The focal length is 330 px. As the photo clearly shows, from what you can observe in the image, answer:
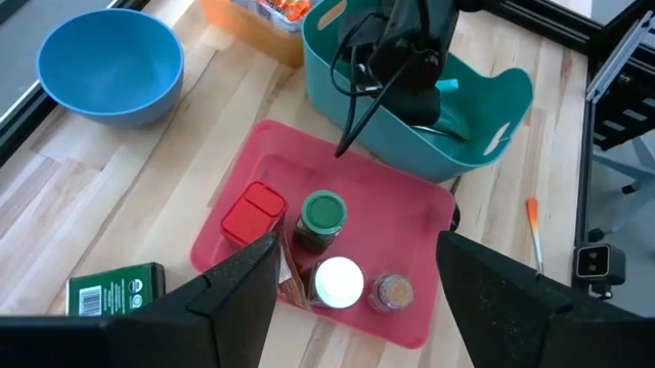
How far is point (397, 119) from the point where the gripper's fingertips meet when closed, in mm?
262

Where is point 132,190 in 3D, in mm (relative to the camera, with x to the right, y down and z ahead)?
(-238, 4, 396)

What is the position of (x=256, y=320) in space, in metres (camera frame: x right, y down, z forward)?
(-0.018, 0.033, 0.081)

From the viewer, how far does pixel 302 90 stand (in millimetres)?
488

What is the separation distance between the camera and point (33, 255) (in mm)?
355

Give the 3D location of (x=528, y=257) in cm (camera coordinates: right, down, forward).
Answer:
(27.7, 9.8, 45.9)

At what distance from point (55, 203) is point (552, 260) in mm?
640

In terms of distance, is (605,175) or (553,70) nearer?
(553,70)

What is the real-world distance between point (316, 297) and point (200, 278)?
242 mm

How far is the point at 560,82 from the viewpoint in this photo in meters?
0.59

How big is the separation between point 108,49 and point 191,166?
181 millimetres

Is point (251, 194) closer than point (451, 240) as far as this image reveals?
No

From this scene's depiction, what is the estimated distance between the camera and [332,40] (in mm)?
443

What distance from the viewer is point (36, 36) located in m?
0.43

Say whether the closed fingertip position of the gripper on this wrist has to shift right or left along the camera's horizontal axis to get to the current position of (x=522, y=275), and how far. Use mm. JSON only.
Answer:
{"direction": "right", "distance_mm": 33}

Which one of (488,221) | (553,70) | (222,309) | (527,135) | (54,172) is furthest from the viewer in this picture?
(553,70)

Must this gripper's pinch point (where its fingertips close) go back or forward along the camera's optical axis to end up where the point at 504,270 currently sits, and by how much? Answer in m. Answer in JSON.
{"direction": "back", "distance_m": 0.034}

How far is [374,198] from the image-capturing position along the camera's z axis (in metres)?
0.45

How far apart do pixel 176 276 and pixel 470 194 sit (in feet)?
1.31

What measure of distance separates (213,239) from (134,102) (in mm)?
211

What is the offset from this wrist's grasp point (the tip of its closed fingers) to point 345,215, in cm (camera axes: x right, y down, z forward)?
(0.4, 0.8, 20.8)

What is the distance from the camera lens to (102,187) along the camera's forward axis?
39.1 centimetres

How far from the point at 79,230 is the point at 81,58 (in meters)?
0.21

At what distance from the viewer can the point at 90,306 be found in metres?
0.32

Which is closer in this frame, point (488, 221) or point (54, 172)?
point (54, 172)

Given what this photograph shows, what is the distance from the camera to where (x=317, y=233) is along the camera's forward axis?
0.31 meters

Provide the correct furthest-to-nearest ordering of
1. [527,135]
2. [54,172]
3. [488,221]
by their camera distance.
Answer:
[527,135] > [488,221] > [54,172]
